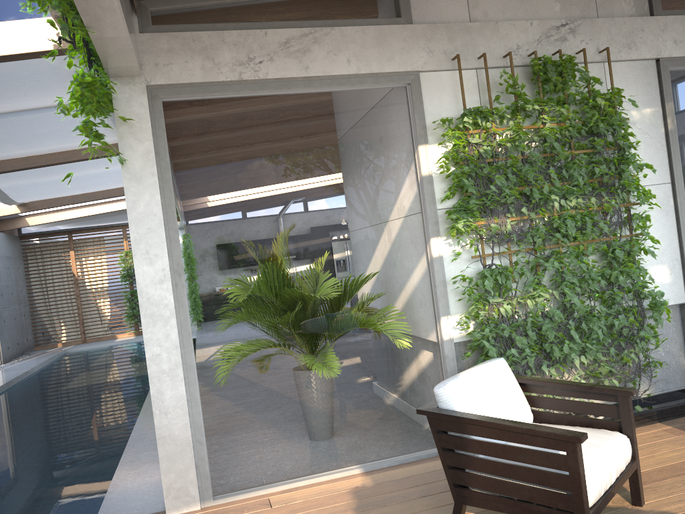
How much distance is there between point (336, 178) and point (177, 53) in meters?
1.27

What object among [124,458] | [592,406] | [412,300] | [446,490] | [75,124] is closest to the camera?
[592,406]

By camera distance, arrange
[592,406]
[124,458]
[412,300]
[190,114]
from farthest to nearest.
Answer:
[124,458]
[412,300]
[190,114]
[592,406]

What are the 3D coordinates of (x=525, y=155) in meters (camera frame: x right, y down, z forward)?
(1.28, -0.71, 4.16)

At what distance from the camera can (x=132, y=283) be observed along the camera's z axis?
16.3 metres

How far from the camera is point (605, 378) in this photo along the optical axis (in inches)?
169

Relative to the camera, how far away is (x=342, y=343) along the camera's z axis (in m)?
3.98

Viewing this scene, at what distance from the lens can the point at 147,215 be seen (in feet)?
12.0

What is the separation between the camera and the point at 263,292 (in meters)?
3.87

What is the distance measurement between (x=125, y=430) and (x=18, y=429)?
166 centimetres

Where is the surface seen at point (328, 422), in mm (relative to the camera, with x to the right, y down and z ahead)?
(-91, 1101, 3946)

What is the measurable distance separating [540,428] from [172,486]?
2.29 m

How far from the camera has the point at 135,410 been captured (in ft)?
23.5

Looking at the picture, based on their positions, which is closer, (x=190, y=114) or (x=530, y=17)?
(x=190, y=114)

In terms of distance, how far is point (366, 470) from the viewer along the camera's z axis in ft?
13.0

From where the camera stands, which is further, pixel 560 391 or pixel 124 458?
pixel 124 458

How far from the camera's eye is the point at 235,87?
3.82 metres

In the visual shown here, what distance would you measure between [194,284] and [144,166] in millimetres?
793

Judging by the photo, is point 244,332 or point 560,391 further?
point 244,332

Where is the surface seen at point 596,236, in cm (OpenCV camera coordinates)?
(183, -15, 429)

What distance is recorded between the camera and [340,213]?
158 inches

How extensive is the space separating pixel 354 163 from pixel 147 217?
1393mm

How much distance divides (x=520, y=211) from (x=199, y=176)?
220 centimetres
